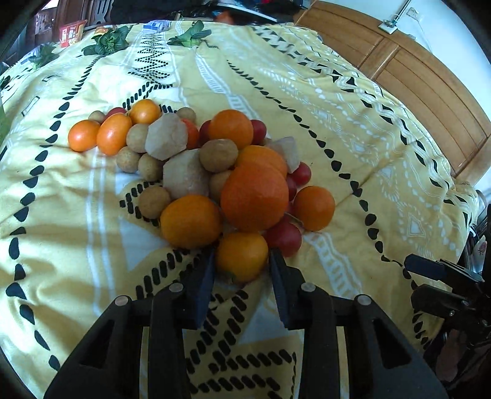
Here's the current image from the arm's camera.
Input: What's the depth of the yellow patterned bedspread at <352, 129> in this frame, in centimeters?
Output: 29.9 centimeters
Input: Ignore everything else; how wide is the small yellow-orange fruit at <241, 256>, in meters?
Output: 0.030 meters
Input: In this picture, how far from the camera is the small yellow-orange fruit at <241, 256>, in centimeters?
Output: 10.2 centimeters
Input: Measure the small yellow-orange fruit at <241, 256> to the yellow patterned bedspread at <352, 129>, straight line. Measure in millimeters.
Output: 335 millimeters
